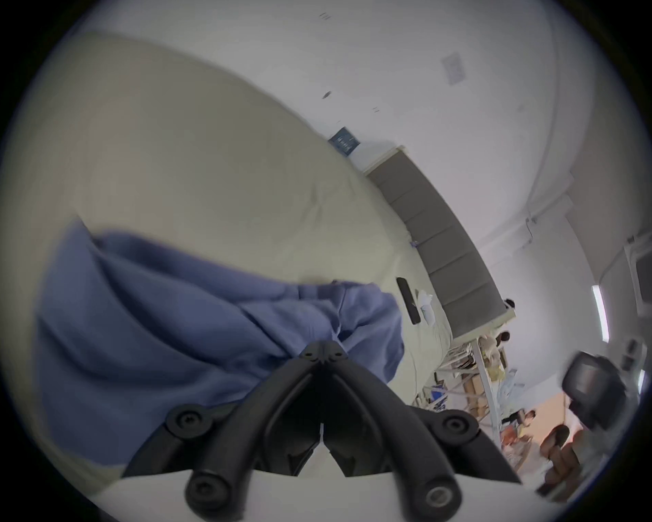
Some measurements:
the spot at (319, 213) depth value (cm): 36
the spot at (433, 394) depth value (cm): 106
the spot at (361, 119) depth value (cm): 93
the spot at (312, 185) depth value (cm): 41
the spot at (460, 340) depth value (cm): 66
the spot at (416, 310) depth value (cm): 55
